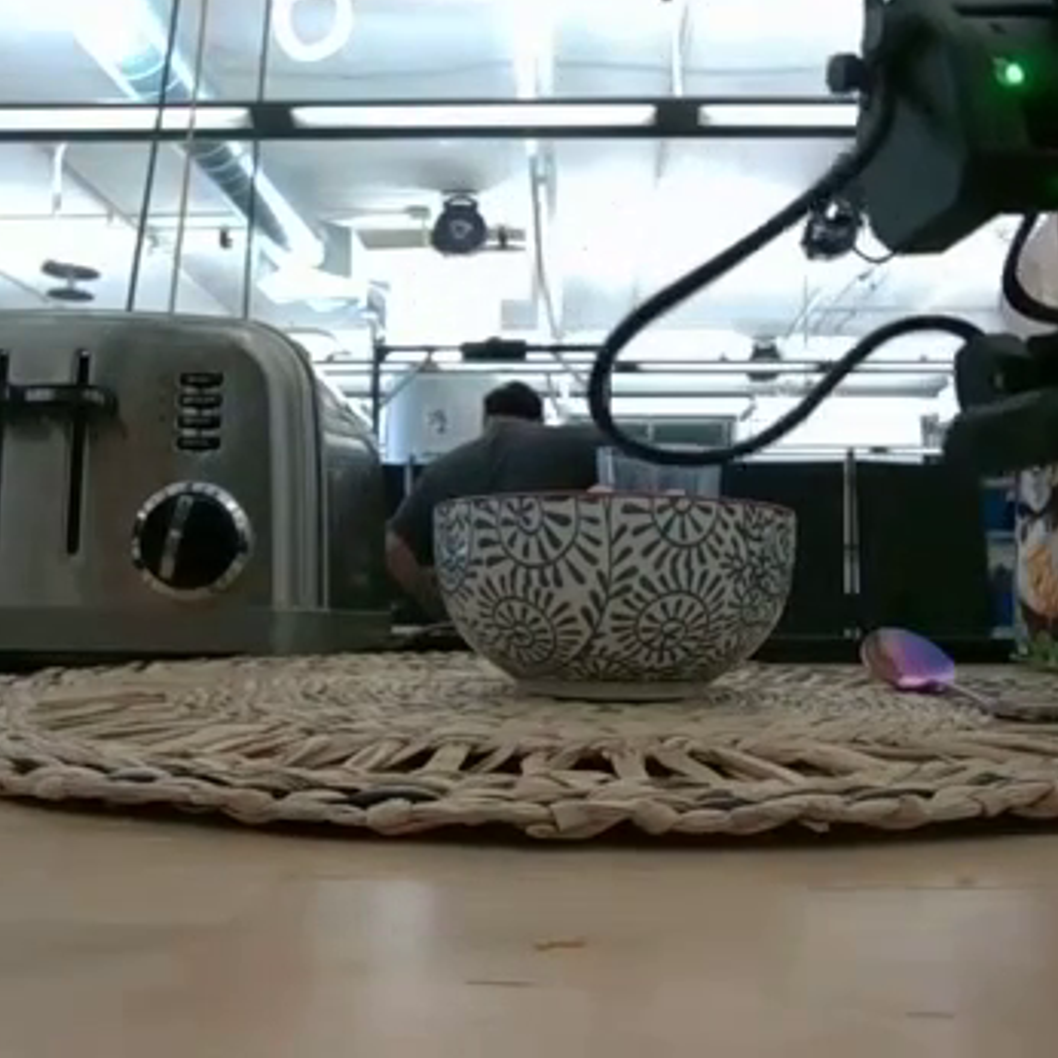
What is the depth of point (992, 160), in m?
0.28
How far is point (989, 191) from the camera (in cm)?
29.5
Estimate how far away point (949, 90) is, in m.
0.28
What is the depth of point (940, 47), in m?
0.28
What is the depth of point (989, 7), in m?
0.30
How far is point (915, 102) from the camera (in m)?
0.29
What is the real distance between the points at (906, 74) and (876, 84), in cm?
1.7
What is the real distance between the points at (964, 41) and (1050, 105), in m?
0.03
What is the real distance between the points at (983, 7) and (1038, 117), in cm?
4.6
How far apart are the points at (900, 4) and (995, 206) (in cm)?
6.6
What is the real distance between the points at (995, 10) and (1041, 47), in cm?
3.0
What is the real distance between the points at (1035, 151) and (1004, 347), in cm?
8.8
